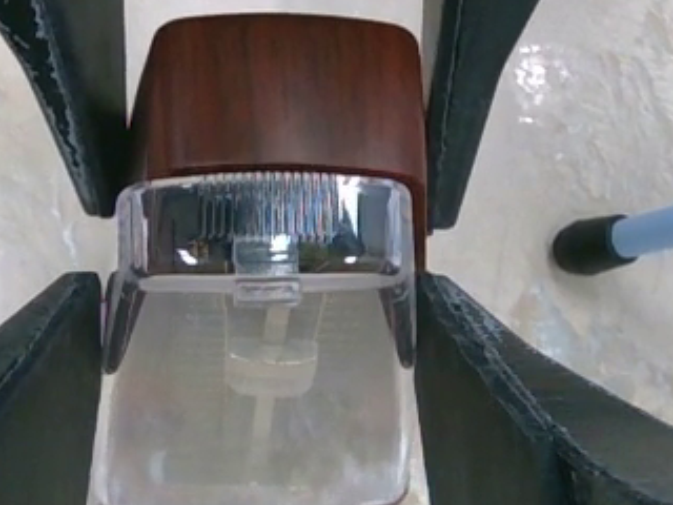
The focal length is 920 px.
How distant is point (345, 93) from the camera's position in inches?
4.85

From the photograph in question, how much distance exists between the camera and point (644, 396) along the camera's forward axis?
0.326m

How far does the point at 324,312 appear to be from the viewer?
12.5cm

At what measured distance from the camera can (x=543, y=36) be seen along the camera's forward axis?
1.176ft

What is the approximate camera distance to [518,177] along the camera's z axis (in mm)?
342

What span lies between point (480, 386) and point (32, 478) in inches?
2.01

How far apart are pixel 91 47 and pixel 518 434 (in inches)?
3.70

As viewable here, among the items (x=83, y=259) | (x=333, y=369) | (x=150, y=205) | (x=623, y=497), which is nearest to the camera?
(x=623, y=497)

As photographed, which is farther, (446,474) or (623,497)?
(446,474)

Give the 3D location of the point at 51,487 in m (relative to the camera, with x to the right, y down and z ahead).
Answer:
(-0.033, 0.027, 0.106)

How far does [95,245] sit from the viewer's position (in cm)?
31.8

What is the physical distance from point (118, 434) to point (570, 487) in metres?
0.095

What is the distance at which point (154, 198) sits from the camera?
0.117 meters

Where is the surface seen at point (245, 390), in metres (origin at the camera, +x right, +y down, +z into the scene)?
(-0.015, 0.021, 0.144)

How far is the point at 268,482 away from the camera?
0.159 meters

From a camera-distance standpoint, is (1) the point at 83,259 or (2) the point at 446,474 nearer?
(2) the point at 446,474

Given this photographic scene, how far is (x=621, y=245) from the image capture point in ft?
1.006

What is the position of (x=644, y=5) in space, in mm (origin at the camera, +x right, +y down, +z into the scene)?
(122, -99, 368)

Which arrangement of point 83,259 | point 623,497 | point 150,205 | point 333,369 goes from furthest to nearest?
point 83,259
point 333,369
point 150,205
point 623,497

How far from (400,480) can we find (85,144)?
0.081 metres

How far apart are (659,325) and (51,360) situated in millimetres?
270

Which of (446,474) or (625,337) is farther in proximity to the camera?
(625,337)

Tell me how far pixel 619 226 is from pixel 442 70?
0.186m
